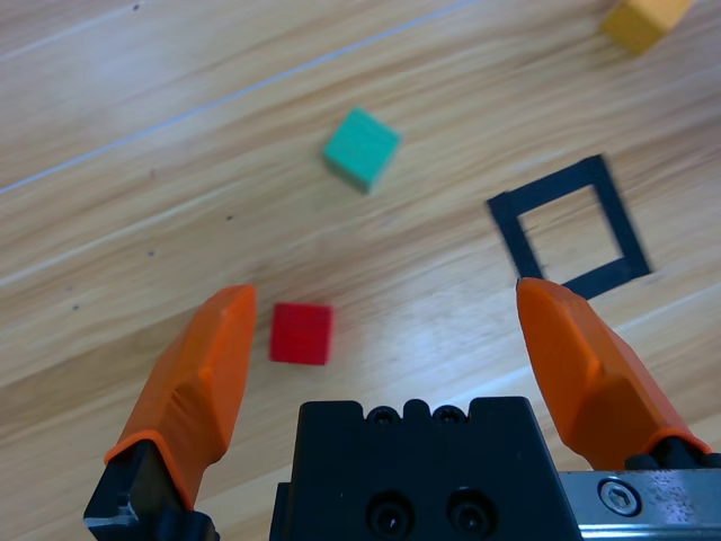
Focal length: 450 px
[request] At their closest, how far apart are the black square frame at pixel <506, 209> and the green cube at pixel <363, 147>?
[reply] 0.084 meters.
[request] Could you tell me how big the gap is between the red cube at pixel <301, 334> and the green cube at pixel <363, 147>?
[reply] 0.085 meters.
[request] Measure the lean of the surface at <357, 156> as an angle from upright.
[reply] 89°.
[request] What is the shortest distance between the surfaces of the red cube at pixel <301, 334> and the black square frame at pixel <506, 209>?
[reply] 0.143 meters.
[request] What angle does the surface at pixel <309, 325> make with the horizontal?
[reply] 2°.
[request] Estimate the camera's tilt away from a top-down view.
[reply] 3°.
